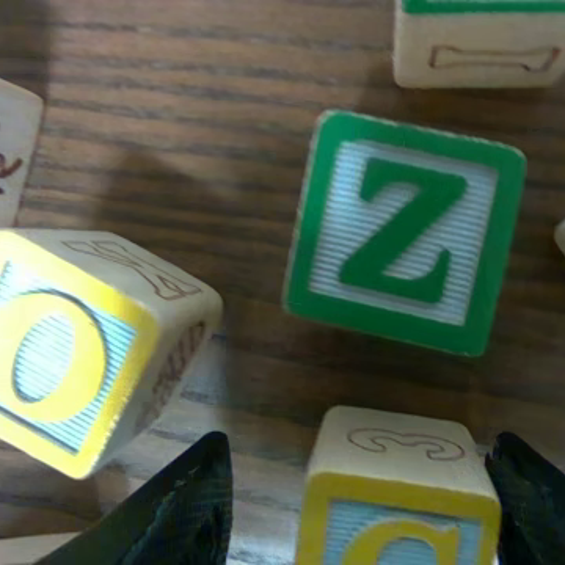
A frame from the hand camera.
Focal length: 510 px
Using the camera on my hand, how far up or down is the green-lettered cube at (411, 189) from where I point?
up by 0.05m
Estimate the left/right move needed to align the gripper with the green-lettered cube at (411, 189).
right by 0.01m
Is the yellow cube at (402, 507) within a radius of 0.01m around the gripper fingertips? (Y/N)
N
